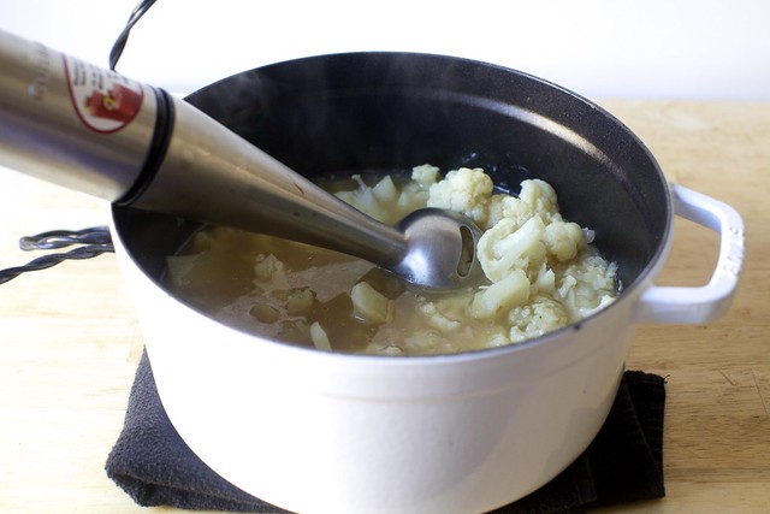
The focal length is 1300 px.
the cauliflower floret at <511, 248> depth - 26.8 inches.
viewer distance to the red label on blender at <102, 95> - 20.4 inches.
spatial distance the red label on blender at <102, 95> to the cauliflower floret at <511, 248> - 9.9 inches.
nearer the camera, point <549, 360> or point <625, 31> - Point <549, 360>.
the pot handle at <721, 276> z distance from camera - 22.3 inches.
